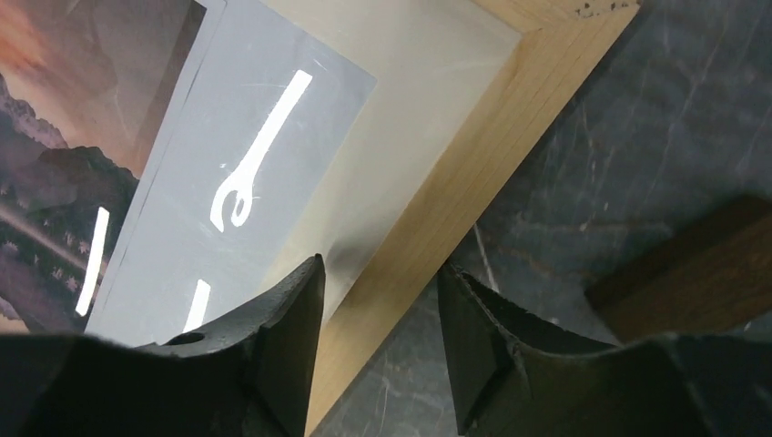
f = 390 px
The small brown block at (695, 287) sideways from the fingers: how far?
Roughly 10 centimeters to the right for the small brown block at (695, 287).
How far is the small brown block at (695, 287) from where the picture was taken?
12 centimeters, roughly.
